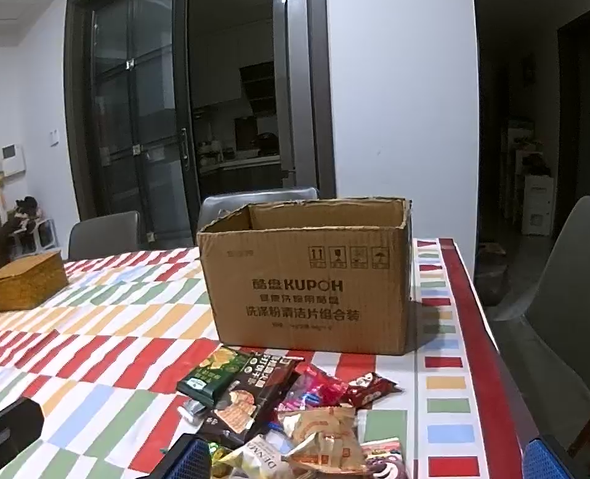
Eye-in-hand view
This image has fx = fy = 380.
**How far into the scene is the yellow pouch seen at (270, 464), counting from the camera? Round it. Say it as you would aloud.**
twenty-four centimetres

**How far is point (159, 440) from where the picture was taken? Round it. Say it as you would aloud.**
thirty-one centimetres

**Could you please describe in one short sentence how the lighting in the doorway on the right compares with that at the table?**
The doorway on the right is much darker than the table area.

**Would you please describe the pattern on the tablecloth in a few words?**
Multicoloured stripes on white

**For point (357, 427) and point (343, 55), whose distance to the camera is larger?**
point (343, 55)

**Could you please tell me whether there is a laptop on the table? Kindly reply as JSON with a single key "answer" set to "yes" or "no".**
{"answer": "no"}

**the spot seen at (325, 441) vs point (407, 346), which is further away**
point (407, 346)

